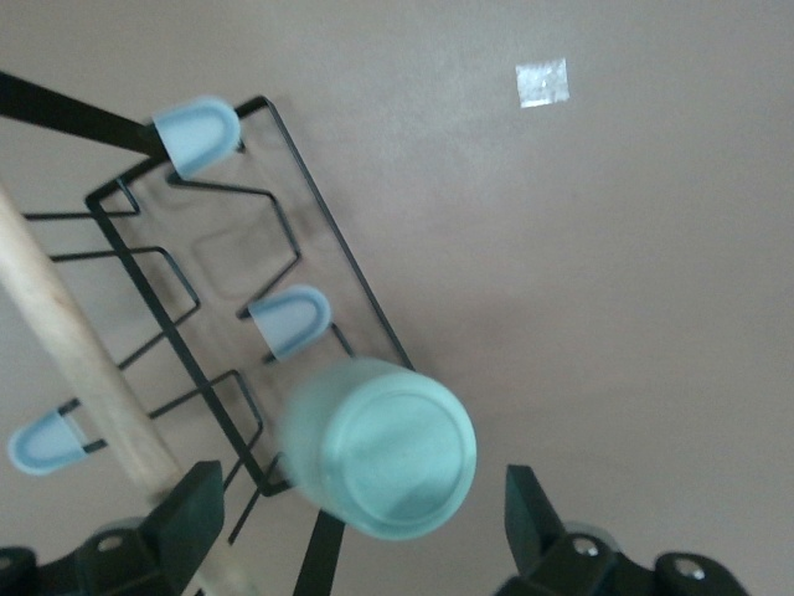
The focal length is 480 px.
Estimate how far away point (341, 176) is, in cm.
29.9
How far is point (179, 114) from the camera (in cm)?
16.3
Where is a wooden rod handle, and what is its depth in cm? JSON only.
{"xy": [81, 360], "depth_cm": 11.9}
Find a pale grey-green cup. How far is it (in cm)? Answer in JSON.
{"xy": [379, 451], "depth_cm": 17.3}
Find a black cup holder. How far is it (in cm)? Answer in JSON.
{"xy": [267, 266], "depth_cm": 30.9}
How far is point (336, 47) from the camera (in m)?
0.29
